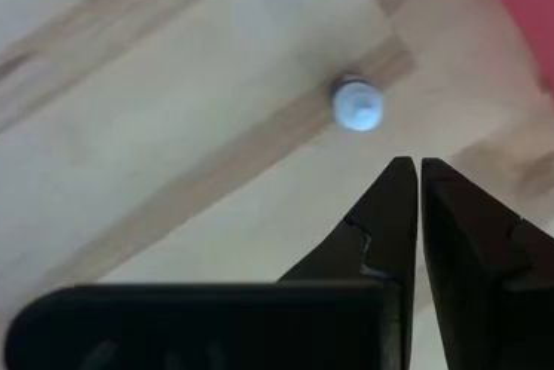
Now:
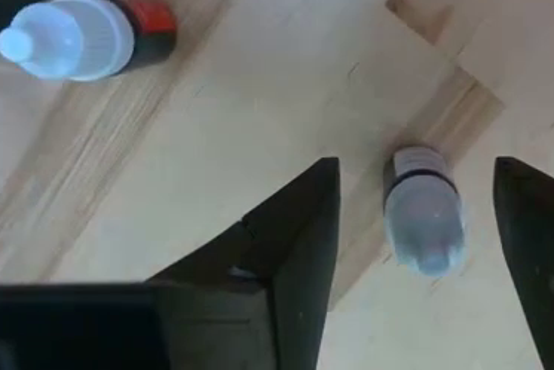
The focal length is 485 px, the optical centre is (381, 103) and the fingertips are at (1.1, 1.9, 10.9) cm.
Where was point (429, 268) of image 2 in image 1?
[356, 126]
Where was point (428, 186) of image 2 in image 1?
[365, 88]
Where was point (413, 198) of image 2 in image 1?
[354, 93]
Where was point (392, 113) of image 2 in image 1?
[349, 50]
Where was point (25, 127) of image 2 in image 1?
out of view
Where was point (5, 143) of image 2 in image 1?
out of view
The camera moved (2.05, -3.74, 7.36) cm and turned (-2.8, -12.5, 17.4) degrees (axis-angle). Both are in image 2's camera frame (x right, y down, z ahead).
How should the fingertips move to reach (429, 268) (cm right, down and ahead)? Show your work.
Same point in image 1: (356, 126)
Lens distortion: small
With the camera's turn undone = (356, 126) rotated by (2.8, 12.5, -17.4) degrees = (465, 93)
Shift in y = 93 - 268 = -175 px
Pixels from centre = 93 - 103 = -10 px
Depth = (focal length × move down - pixels from centre × move ahead) / shift = (485 × (-3.74) - (-10) × 7.36) / (-175) = (-1813.9 - (-73.6)) / (-175) = -1740.3 / (-175) = 9.9 cm
Right of the camera = (x - centre x) × depth / focal length = (429 - 381) × 9.9 / 485 = 1.0 cm
Down from the camera = (y - centre y) × depth / focal length = (268 - 103) × 9.9 / 485 = 3.4 cm
From the fingertips = (right, down, depth) - fingertips = (1.0, 3.4, 9.9) - (1.1, 1.9, 10.9) = (-0.1, 1.5, -1.0) cm
Would closing now pinch that exact spot? maybe
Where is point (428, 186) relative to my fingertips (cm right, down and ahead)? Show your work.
Same point in image 1: (365, 88)
Lens distortion: small
With the camera's turn undone = (365, 88) rotated by (2.8, 12.5, -17.4) degrees = (463, 53)
Shift in y = 53 - 186 = -133 px
Pixels from centre = 53 - 103 = -50 px
Depth = (focal length × move down - pixels from centre × move ahead) / shift = (485 × (-3.74) - (-50) × 7.36) / (-133) = (-1813.9 - (-368)) / (-133) = -1445.9 / (-133) = 10.9 cm
Right of the camera = (x - centre x) × depth / focal length = (428 - 381) × 10.9 / 485 = 1.1 cm
Down from the camera = (y - centre y) × depth / focal length = (186 - 103) × 10.9 / 485 = 1.9 cm
From the fingertips = (right, down, depth) - fingertips = (1.1, 1.9, 10.9) - (1.1, 1.9, 10.9) = (0.0, 0.0, 0.0) cm
Would closing now pinch that exact spot? yes
